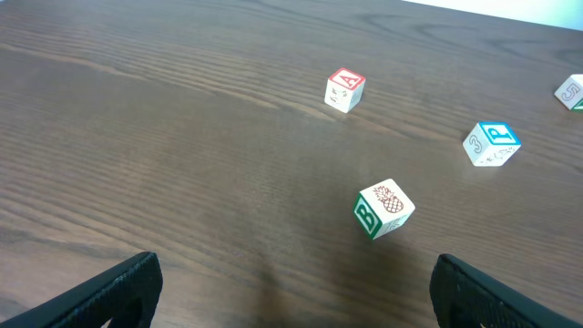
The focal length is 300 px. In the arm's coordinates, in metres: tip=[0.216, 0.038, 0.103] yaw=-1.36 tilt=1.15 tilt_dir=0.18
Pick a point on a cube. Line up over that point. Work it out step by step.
Cube: at (383, 206)
Spot straight below the gripper: below the picture
Gap right in the picture ≈ 0.071 m
Gap up in the picture ≈ 0.077 m
Picture right, in the arm's axes = (cos(yaw), sin(yaw)) = (cos(-1.36), sin(-1.36)) = (0.209, -0.978)
Picture up, in the arm's axes = (-sin(yaw), cos(yaw)) = (0.978, 0.209)
Move = gap right × picture right + gap up × picture up = 0.071 × (0.209, -0.978) + 0.077 × (0.978, 0.209) = (0.090, -0.053) m
Goal = tip + move = (0.216, 0.038) + (0.090, -0.053) = (0.306, -0.015) m
Length of the move = √(0.090² + (-0.053)²) = 0.104 m
Lined up before the move (within 0.02 m)? 0.104 ≥ 0.02, so no
